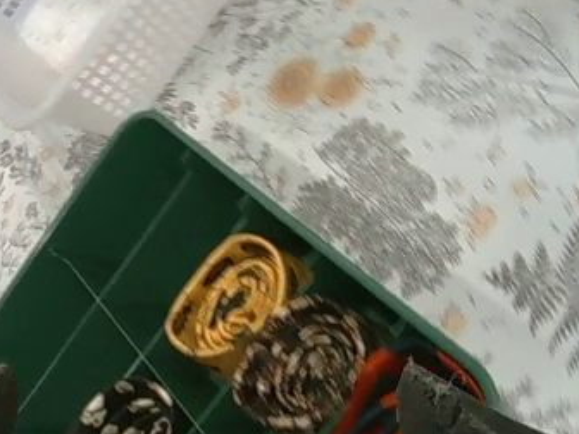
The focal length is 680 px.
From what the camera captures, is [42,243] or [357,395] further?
[42,243]

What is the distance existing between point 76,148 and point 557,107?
0.400 m

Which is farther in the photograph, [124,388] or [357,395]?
[124,388]

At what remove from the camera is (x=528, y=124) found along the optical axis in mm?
395

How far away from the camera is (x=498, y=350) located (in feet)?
1.164

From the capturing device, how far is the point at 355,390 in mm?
304

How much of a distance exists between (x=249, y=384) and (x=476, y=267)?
13.9cm

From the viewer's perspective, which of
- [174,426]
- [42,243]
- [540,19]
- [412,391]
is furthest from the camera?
[42,243]

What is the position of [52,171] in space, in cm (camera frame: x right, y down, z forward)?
(-21.9, -4.3, 61.4)

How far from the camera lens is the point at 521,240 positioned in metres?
0.372

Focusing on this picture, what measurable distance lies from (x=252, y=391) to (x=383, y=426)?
67 millimetres

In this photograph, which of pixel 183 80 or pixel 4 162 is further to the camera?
pixel 4 162

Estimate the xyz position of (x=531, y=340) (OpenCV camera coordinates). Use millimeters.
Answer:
(120, 62, 349)

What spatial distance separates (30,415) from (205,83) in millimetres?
286

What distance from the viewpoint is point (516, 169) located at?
15.30 inches

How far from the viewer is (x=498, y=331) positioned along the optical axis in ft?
1.175

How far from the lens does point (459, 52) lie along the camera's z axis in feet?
1.428

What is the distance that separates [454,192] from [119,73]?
0.259 metres

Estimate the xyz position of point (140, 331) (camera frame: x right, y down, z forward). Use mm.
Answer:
(-95, 73, 419)

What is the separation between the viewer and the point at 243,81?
1.719ft

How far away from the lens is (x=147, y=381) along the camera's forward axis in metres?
0.371

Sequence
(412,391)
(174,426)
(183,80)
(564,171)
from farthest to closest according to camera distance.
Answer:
(183,80) > (564,171) > (174,426) > (412,391)

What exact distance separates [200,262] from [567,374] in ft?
0.780
